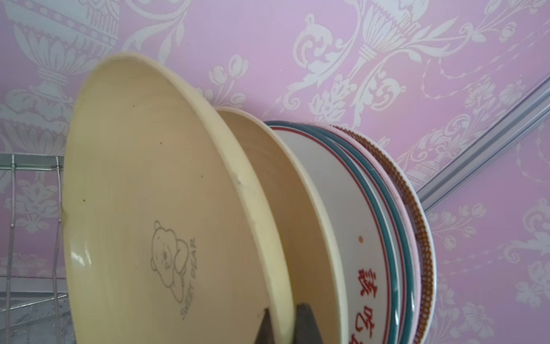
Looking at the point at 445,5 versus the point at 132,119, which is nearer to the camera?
the point at 132,119

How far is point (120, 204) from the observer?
171mm

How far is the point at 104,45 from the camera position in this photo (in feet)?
0.854

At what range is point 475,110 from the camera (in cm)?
43.3

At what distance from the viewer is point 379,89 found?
0.365 meters

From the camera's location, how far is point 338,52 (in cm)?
31.6

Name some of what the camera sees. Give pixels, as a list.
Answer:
- beige plate [315,222]
- yellow plate [145,201]

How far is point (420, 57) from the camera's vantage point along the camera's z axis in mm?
344

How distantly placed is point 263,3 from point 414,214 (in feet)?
0.736

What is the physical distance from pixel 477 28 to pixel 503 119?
203 millimetres

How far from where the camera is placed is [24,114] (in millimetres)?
285

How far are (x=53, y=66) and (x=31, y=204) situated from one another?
0.619 ft

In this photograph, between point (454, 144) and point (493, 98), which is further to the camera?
point (454, 144)

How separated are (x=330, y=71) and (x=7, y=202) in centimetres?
42.0

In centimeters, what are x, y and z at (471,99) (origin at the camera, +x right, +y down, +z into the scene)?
(30.8, -10.6, 41.6)

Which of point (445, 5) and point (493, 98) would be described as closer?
point (445, 5)

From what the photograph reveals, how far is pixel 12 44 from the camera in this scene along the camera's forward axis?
0.244 m

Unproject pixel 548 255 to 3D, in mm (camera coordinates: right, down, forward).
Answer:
(413, 118, 403)
